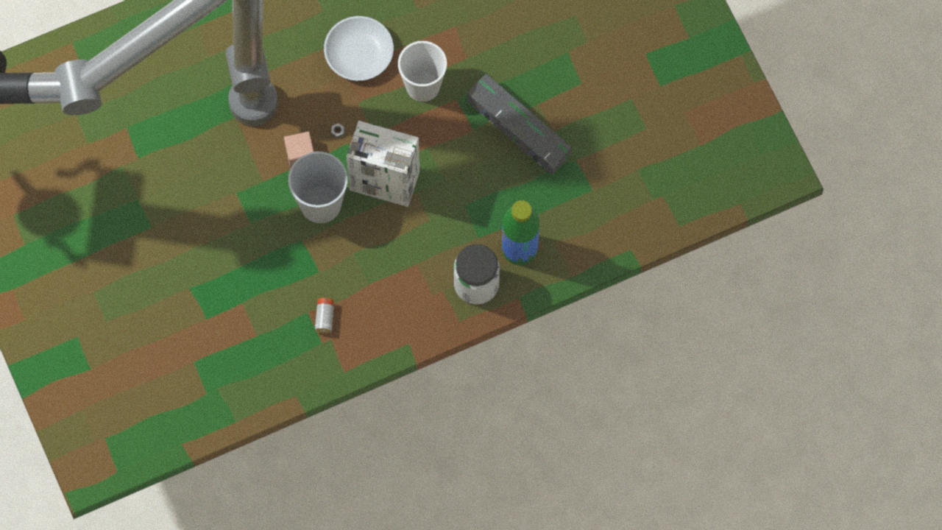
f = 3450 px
Q1. Where along the depth axis is the jar seen at <476, 274>, counting from the camera?
[a] 17.3 ft
[b] 28.1 ft
[c] 45.5 ft
A1. [a]

Q2. Could you check if the cube seen at <297, 146> is closer to the camera than 9 ft?
[a] No
[b] Yes
A2. [a]

Q3. Estimate depth: the box seen at <383, 163>.
[a] 17.3 ft
[b] 34.7 ft
A3. [a]

Q4. How far apart are the surface at <894, 57> and the jar seen at <476, 274> in real space, point to point?
[a] 4.5 ft
[b] 9.1 ft
A4. [a]

Q5. Distance of the surface at <364, 143> from the lens?
[a] 6.2 ft
[b] 17.4 ft
[c] 10.4 ft
A5. [b]

Q6. Figure out whether the surface at <246, 100> or the surface at <73, 18> is nearer the camera.
[a] the surface at <246, 100>
[b] the surface at <73, 18>
A6. [a]

